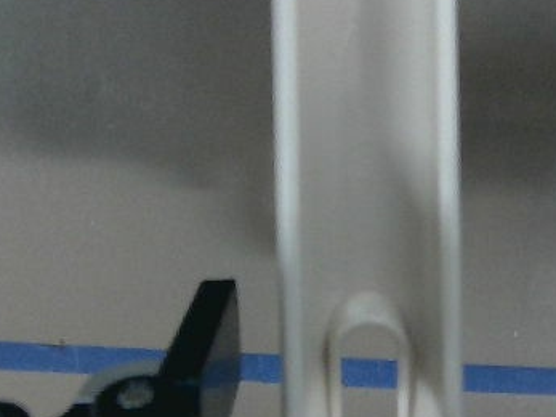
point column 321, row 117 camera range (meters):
0.18
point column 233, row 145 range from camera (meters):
0.20
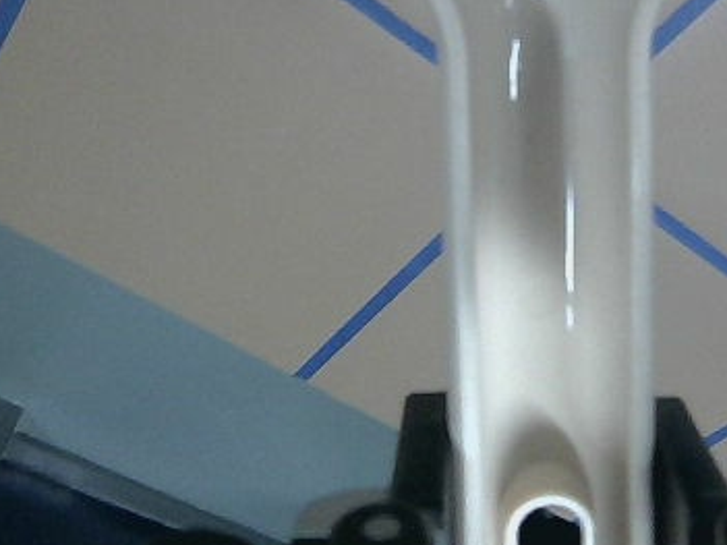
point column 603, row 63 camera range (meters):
0.14
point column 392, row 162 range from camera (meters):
0.47
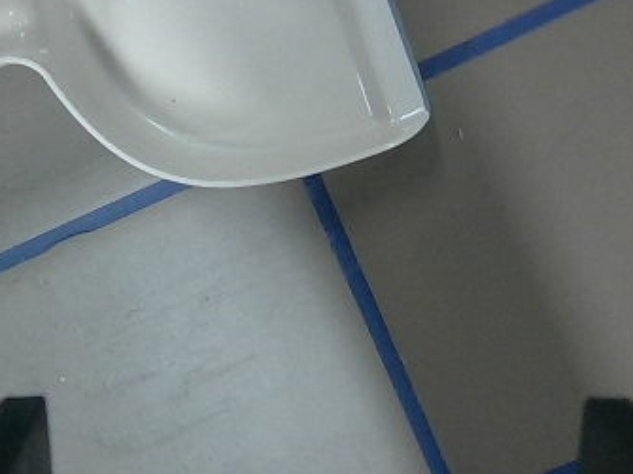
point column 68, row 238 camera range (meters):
0.46
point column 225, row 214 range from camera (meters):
0.46
